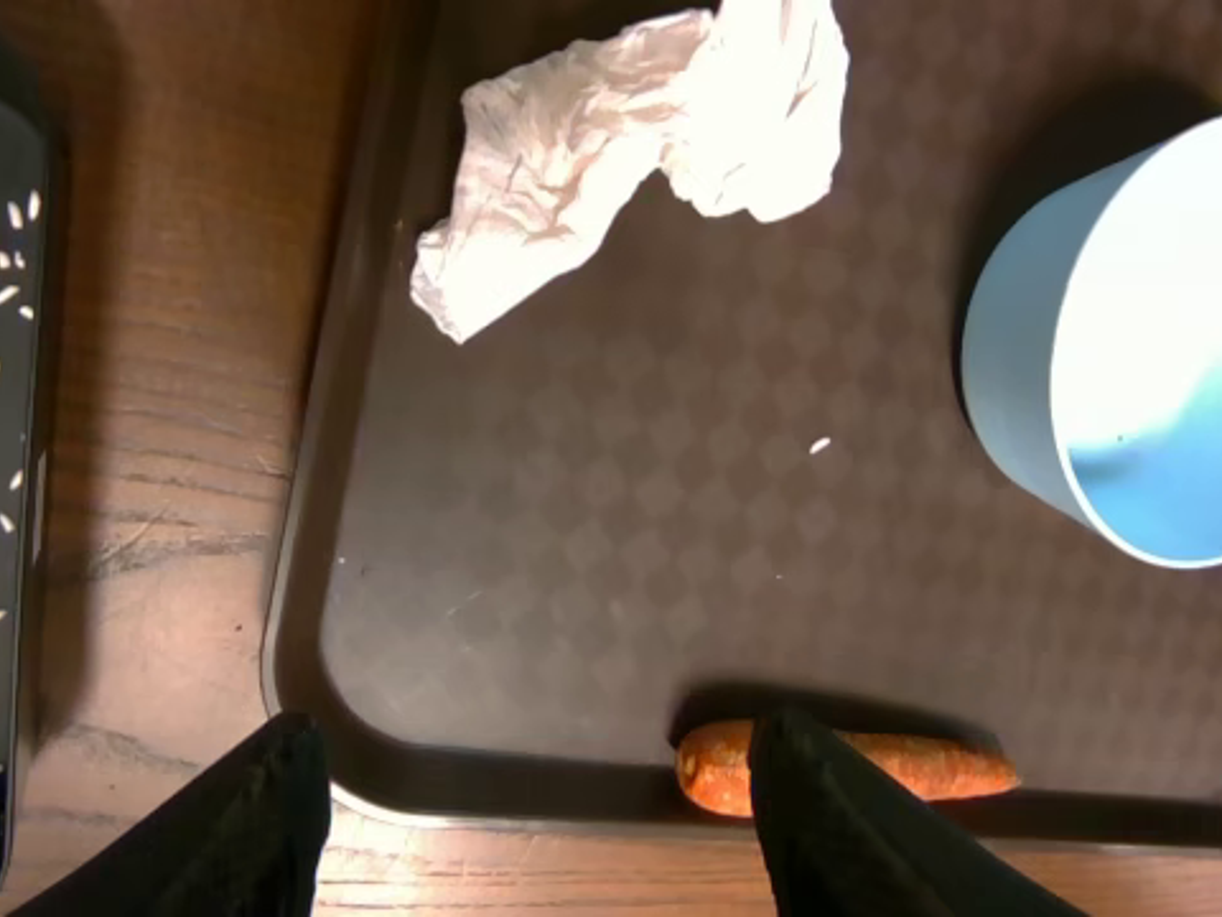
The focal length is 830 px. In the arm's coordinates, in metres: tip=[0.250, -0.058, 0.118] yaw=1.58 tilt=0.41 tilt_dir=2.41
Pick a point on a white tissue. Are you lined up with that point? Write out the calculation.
White tissue: pixel (698, 100)
Spot straight below the gripper: (393, 513)
Gap right in the picture ~ 0.063 m
Gap up in the picture ~ 0.097 m
Picture right, in the arm's axes = (cos(yaw), sin(yaw)) = (cos(1.58), sin(1.58)) = (-0.009, 1.000)
Picture up, in the arm's axes = (-sin(yaw), cos(yaw)) = (-1.000, -0.009)
Move = gap right * picture right + gap up * picture up = 0.063 * (-0.009, 1.000) + 0.097 * (-1.000, -0.009) = (-0.098, 0.062) m
New position = tip + move = (0.250, -0.058) + (-0.098, 0.062) = (0.152, 0.004) m
Length of the move = sqrt((-0.098)**2 + 0.062**2) = 0.116 m
Lined up (within 0.02 m)? 0.116 >= 0.02, so no
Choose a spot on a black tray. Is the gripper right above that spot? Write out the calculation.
Black tray: pixel (586, 571)
Spot straight below the gripper: (393, 513)
Gap right in the picture ~ 0.053 m
Gap up in the picture ~ -0.019 m
Picture right, in the arm's axes = (cos(yaw), sin(yaw)) = (cos(1.58), sin(1.58)) = (-0.009, 1.000)
Picture up, in the arm's axes = (-sin(yaw), cos(yaw)) = (-1.000, -0.009)
Move = gap right * picture right + gap up * picture up = 0.053 * (-0.009, 1.000) + (-0.019) * (-1.000, -0.009) = (0.019, 0.053) m
New position = tip + move = (0.250, -0.058) + (0.019, 0.053) = (0.269, -0.005) m
Length of the move = sqrt(0.019**2 + 0.053**2) = 0.056 m
Lined up (within 0.02 m)? 0.056 >= 0.02, so no
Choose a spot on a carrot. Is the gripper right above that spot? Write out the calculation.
Carrot: pixel (948, 773)
Spot straight below the gripper: (393, 513)
Gap right in the picture ~ 0.169 m
Gap up in the picture ~ -0.090 m
Picture right, in the arm's axes = (cos(yaw), sin(yaw)) = (cos(1.58), sin(1.58)) = (-0.009, 1.000)
Picture up, in the arm's axes = (-sin(yaw), cos(yaw)) = (-1.000, -0.009)
Move = gap right * picture right + gap up * picture up = 0.169 * (-0.009, 1.000) + (-0.090) * (-1.000, -0.009) = (0.088, 0.170) m
New position = tip + move = (0.250, -0.058) + (0.088, 0.170) = (0.338, 0.112) m
Length of the move = sqrt(0.088**2 + 0.170**2) = 0.191 m
Lined up (within 0.02 m)? 0.191 >= 0.02, so no
